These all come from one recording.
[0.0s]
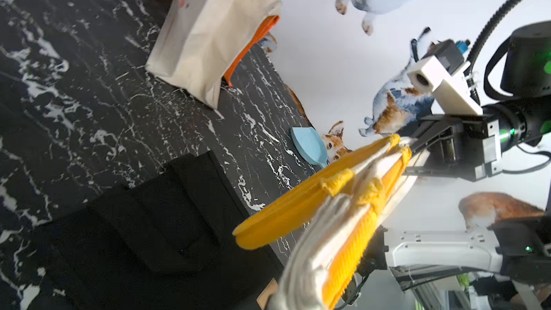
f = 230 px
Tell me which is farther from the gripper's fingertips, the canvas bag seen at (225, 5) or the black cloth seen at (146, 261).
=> canvas bag
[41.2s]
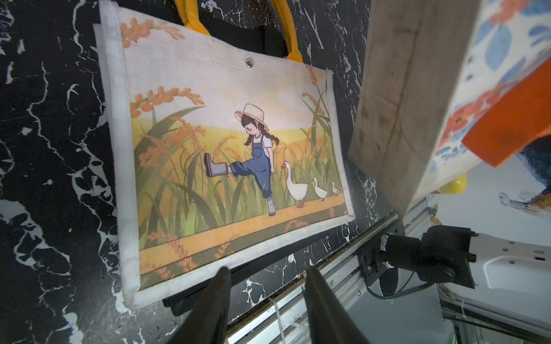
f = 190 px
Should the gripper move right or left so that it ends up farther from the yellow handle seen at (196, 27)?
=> right
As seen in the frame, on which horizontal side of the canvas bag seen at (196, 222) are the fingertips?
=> right
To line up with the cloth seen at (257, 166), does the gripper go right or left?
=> left
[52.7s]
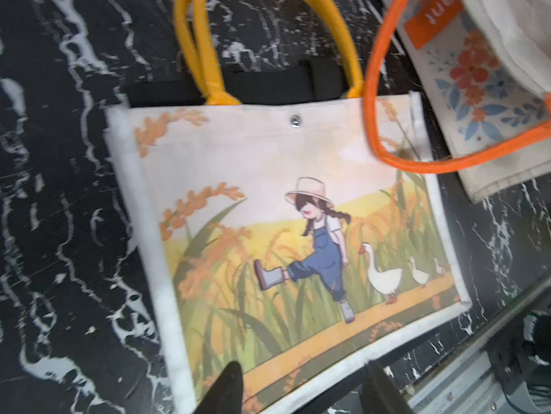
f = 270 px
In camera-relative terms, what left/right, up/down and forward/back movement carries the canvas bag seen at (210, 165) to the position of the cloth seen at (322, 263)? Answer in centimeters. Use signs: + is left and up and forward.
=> [-9.4, -8.0, +4.0]
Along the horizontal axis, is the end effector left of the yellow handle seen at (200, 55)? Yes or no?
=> No.
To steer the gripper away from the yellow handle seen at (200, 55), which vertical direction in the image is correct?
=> down
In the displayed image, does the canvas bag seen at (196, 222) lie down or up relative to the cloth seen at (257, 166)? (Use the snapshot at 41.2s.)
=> down
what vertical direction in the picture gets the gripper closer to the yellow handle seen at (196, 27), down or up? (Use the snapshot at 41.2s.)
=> up
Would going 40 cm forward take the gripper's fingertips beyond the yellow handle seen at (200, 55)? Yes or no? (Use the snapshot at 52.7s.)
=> Yes.
